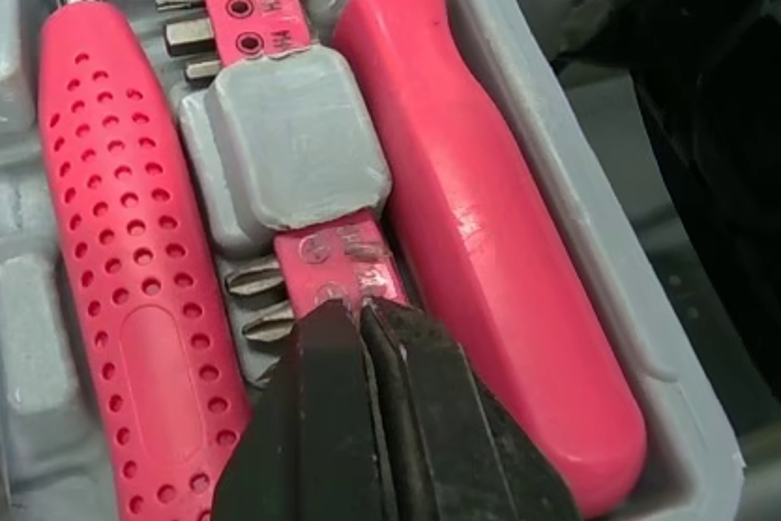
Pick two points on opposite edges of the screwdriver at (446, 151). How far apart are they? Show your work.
Physical size ≈ 2.0 cm
Edge pixels: (394, 176), (506, 125)
Size in the image = √((506 - 394)² + (176 - 125)²) = 123 px
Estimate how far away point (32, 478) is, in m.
0.102
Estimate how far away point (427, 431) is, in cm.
6.6
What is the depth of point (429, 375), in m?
0.073
